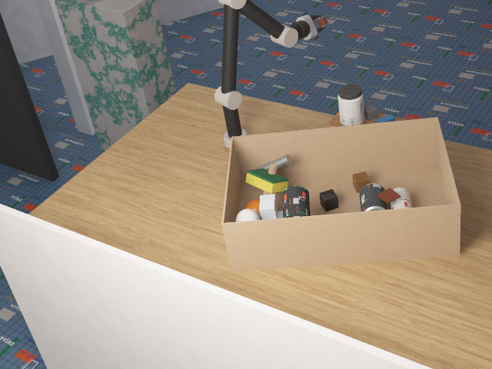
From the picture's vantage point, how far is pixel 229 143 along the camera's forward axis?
258.5 cm

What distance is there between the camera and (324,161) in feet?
7.82

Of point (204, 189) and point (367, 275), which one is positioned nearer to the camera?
point (367, 275)

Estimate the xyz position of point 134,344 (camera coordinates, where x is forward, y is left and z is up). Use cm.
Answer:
(223.8, 31.3, -45.2)

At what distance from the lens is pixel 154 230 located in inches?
91.59

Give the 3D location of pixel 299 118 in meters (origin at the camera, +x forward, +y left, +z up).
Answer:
(2.691, -0.181, 0.225)

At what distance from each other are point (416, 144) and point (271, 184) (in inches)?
17.82

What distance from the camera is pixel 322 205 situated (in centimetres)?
228.8

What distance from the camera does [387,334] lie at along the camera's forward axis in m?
1.89

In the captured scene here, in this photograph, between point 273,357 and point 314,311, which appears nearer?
point 273,357

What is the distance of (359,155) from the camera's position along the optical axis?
2.36 m

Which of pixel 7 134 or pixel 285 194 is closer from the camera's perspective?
pixel 285 194

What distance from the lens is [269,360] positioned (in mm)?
1872

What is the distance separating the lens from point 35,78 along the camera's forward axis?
4.99 metres

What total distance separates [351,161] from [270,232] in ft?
1.51

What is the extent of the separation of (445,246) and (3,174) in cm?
278.7

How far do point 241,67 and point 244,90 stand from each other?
0.904 ft
